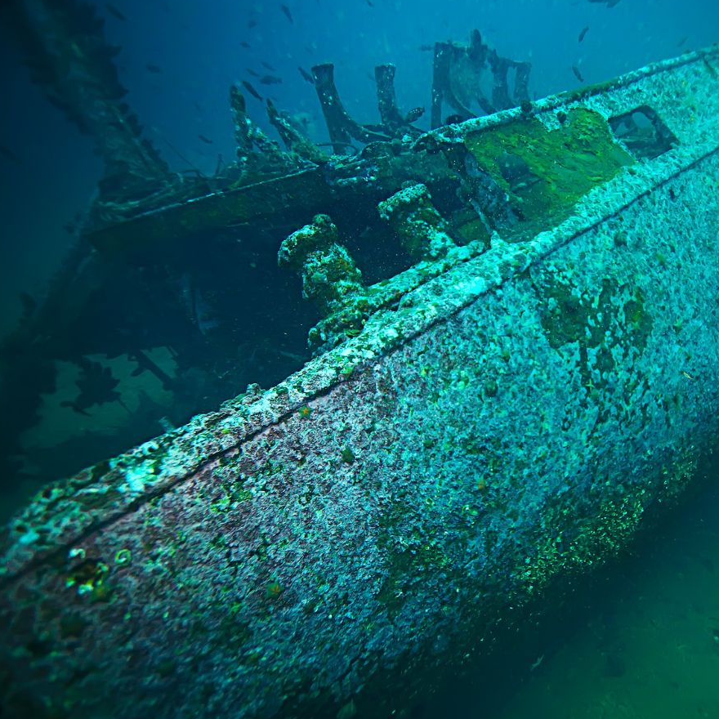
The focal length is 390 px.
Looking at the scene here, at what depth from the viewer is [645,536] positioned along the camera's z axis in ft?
7.41

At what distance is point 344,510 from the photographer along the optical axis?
148 centimetres

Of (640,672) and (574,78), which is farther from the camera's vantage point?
(574,78)

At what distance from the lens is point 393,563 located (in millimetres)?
1555

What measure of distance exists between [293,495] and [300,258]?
5.49 feet

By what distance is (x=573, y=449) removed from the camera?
1856 millimetres

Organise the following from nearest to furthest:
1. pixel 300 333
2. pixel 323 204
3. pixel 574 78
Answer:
pixel 323 204, pixel 300 333, pixel 574 78

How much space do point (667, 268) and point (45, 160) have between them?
79.5 meters

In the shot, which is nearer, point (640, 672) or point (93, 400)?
point (640, 672)

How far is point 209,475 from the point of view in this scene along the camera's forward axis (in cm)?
129

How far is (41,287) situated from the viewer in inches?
631

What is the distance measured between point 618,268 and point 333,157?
299 centimetres

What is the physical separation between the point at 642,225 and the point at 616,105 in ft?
6.88

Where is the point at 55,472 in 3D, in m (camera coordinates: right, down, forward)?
(-4.69, 1.75, 6.04)

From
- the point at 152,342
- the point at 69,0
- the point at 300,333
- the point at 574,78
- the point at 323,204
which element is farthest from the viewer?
the point at 574,78

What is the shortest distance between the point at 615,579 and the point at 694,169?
2799 mm

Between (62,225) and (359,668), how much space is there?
115 ft

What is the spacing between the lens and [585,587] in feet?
7.23

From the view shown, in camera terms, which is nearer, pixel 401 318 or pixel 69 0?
pixel 401 318

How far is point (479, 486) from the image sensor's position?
65.5 inches

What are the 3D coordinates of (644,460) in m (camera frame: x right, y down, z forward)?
(1.51, 0.54, 2.10)

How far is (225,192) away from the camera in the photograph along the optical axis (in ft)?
12.7

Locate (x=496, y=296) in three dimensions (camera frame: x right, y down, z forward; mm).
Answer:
(625, -286, 1792)
